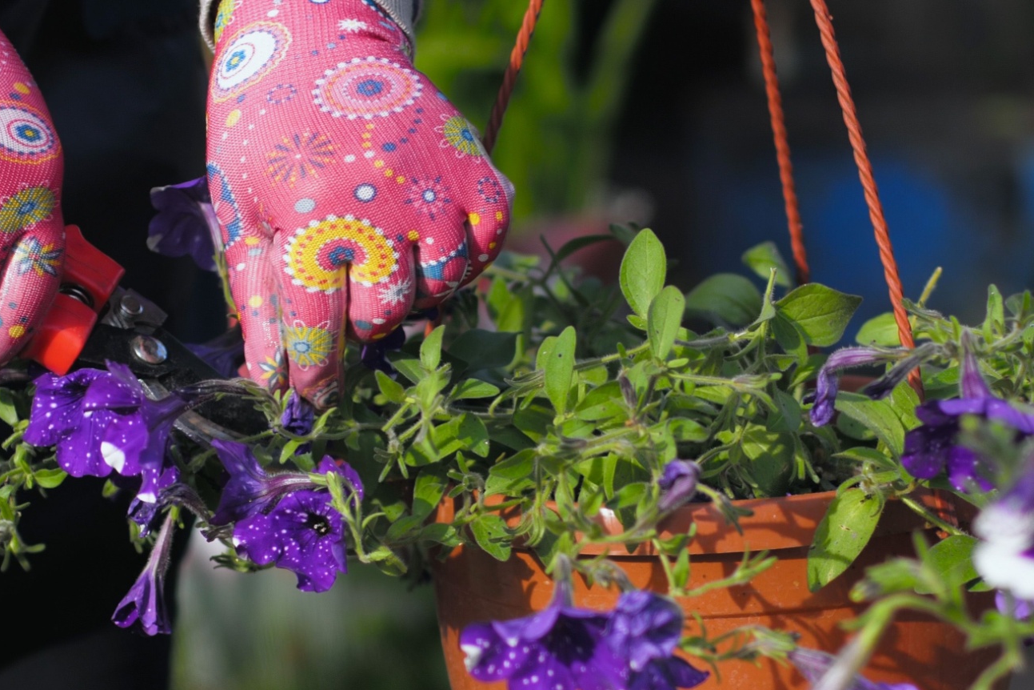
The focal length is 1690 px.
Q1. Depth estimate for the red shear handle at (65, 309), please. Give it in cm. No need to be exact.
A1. 65 cm

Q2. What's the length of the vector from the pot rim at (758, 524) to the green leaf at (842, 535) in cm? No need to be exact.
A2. 3 cm

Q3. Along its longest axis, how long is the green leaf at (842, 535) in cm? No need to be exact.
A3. 4 cm

